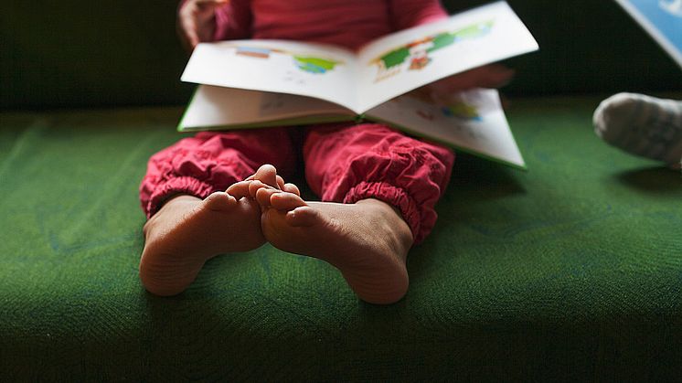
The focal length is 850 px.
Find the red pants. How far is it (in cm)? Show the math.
Location: (324, 162)
Opposite edges: (151, 162), (450, 173)
Apparent span = √((450 - 151)² + (173 - 162)²) = 299 px
Physical span ≈ 25.7 cm
Depth = focal length · physical span / apparent span = 850 · 25.7 / 299 = 73.1 cm
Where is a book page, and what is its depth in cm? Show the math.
Location: (276, 68)
Opposite edges: (190, 60), (355, 75)
Apparent span = √((355 - 190)² + (75 - 60)²) = 166 px
Physical span ≈ 15.4 cm
Depth = focal length · physical span / apparent span = 850 · 15.4 / 166 = 78.9 cm
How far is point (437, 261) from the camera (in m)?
0.724
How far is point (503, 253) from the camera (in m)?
0.730
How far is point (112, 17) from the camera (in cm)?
95.8
